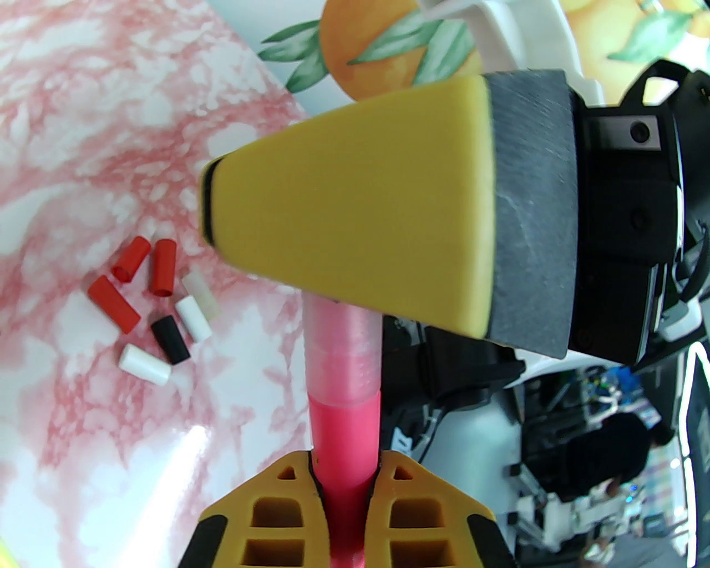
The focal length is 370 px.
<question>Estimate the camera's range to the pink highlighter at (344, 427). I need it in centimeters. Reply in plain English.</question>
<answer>The range from the camera to the pink highlighter at (344, 427) is 6.9 centimeters.</answer>
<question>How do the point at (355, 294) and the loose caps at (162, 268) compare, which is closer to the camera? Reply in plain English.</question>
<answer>Looking at the point at (355, 294) and the loose caps at (162, 268), what sits nearer the lens is the point at (355, 294).</answer>
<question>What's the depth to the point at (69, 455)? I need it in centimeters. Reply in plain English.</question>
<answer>The distance between the lens and the point at (69, 455) is 14.4 centimeters.</answer>
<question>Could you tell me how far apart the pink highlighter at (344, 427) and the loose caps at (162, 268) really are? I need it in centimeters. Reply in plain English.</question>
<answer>Measured in 3D, the distance from the pink highlighter at (344, 427) to the loose caps at (162, 268) is 20.4 centimeters.</answer>
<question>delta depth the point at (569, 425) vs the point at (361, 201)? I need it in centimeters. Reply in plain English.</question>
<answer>Compared with the point at (361, 201), the point at (569, 425) is farther from the lens by 261.6 centimeters.</answer>
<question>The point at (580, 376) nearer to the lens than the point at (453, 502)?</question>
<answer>Nope</answer>
